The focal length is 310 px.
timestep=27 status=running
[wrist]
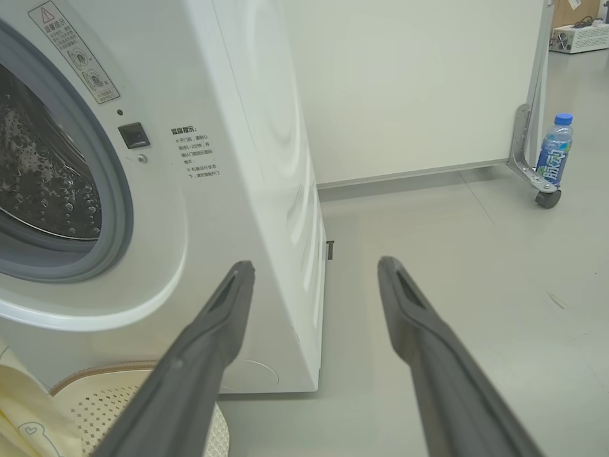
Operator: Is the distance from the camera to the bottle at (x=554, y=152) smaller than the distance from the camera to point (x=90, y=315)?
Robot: No.
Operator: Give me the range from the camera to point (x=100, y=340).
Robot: I'd say 469 mm.
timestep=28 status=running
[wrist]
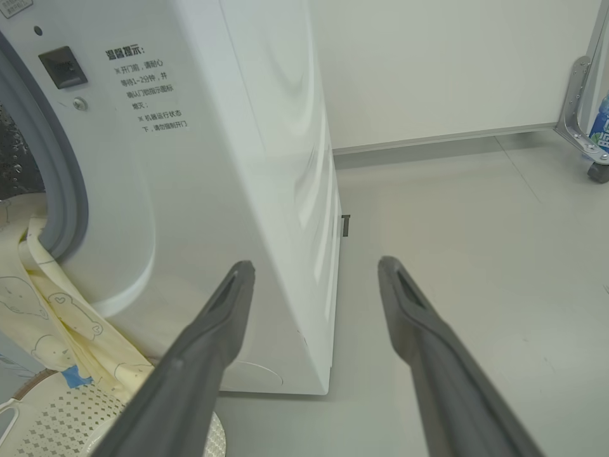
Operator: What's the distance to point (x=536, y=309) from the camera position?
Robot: Depth: 497 mm.
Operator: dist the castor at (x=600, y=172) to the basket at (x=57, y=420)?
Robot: Best guess: 1140 mm.
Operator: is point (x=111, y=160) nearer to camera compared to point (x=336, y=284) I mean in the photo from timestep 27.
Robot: Yes.
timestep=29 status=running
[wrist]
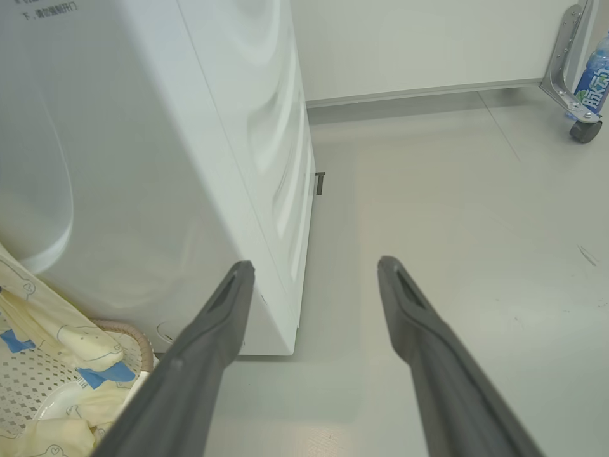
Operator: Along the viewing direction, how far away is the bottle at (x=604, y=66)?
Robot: 611 mm, roughly.
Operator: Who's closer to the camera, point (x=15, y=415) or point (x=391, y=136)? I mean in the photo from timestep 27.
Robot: That's point (x=15, y=415).
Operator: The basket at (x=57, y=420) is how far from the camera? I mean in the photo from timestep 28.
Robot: Estimated at 464 mm.
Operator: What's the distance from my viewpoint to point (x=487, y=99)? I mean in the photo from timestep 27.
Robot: Close to 801 mm.
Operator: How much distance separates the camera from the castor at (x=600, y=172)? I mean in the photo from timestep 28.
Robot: Estimated at 657 mm.
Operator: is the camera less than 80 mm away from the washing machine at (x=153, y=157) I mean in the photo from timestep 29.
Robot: No.
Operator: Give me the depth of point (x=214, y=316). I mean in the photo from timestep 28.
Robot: The camera is 83 mm from point (x=214, y=316).
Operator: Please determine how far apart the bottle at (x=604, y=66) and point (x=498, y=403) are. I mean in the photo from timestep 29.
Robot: I'd say 906 mm.
